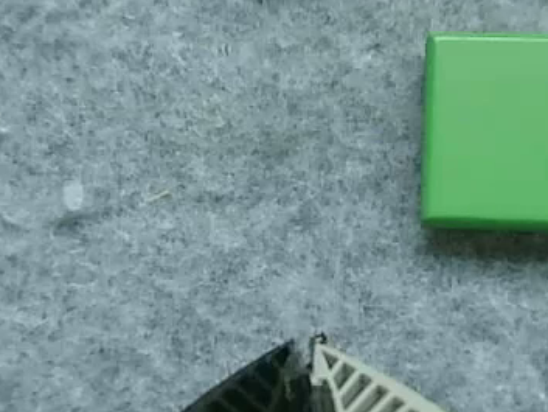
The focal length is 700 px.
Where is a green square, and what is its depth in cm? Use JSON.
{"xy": [525, 131], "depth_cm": 12.4}
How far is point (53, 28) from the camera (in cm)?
14.2
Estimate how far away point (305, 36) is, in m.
0.138
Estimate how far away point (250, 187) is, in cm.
13.7
